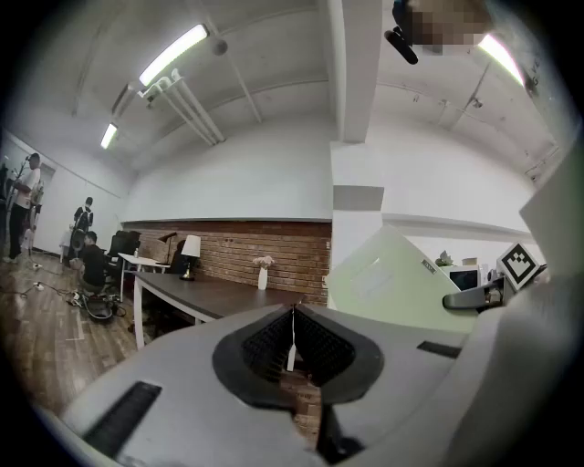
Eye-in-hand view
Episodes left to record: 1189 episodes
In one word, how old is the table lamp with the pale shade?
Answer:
Unknown
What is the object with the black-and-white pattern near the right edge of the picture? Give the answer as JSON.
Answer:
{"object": "square fiducial marker"}
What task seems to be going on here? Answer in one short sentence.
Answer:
A gripper seems to be handling or moving a pale green, flat-sided object.
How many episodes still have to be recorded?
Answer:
1189 episodes
Can you measure the point at 344,294 to the brick wall at 247,256? A rough figure will do.
Answer:
1.2 m
Say the depth of the brick wall at 247,256. A rough figure will do.
Answer:
1.4 m
For the point at 382,135 and the white pillar at 356,182, whose distance to the camera is larger?
Answer:
the point at 382,135
